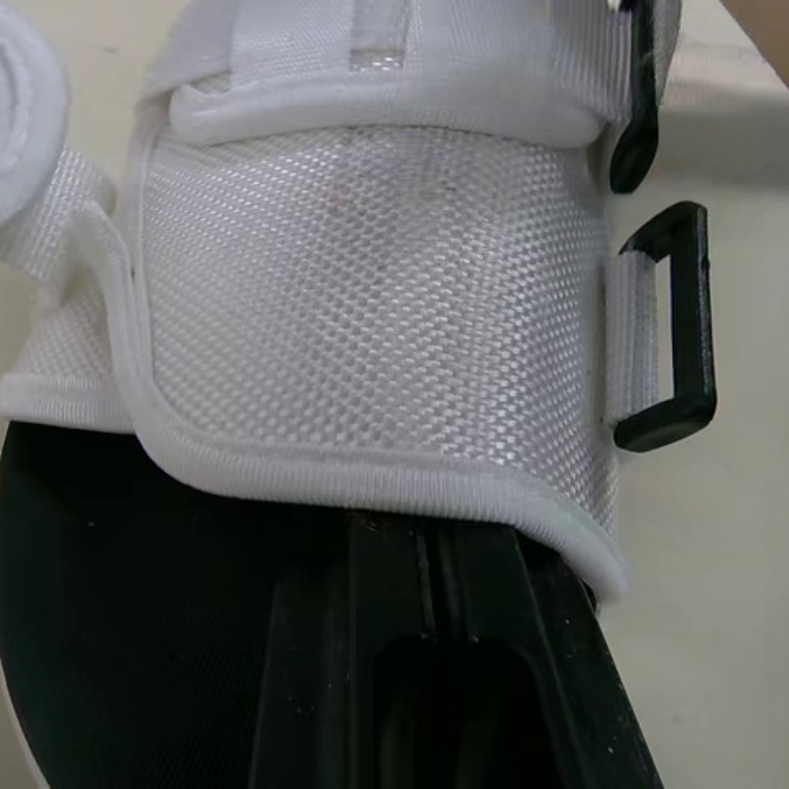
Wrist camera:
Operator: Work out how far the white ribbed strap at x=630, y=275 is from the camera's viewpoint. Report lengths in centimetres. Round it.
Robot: roughly 9 centimetres
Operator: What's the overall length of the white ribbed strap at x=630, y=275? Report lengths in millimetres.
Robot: roughly 23 millimetres
